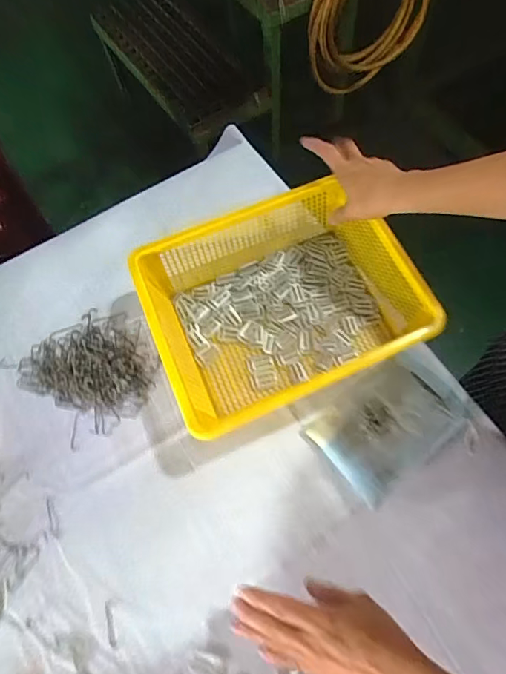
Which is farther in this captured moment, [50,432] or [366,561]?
[50,432]

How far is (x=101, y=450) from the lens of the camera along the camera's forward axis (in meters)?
0.58

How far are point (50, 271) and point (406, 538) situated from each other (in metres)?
0.57

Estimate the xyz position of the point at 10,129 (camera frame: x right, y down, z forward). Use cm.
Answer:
(-83.9, -72.3, 161.6)

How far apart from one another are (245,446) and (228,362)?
0.11m

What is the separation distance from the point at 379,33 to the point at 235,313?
3.772 feet

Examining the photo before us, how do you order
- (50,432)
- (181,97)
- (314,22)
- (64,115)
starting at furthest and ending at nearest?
1. (64,115)
2. (181,97)
3. (314,22)
4. (50,432)

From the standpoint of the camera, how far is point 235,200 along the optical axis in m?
0.72

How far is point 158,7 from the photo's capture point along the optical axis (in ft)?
4.61

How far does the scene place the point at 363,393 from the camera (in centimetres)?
55.2

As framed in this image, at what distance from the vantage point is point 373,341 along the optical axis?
1.970ft

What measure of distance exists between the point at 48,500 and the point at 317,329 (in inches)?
14.70

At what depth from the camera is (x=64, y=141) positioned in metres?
1.71

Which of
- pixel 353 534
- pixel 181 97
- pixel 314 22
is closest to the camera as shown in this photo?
pixel 353 534

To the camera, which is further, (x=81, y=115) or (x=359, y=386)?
(x=81, y=115)

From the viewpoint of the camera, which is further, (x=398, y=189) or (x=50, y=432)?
(x=50, y=432)

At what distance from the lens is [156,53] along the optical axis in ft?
4.31

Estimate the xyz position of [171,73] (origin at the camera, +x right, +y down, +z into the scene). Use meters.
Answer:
(-0.233, -0.762, 1.298)

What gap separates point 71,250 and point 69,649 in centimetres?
48.1

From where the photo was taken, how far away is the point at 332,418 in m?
0.55

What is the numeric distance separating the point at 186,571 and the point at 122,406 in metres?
0.20

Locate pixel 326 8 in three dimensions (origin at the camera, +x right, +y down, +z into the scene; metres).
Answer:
(0.184, -0.829, 1.097)

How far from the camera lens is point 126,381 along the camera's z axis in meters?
0.60
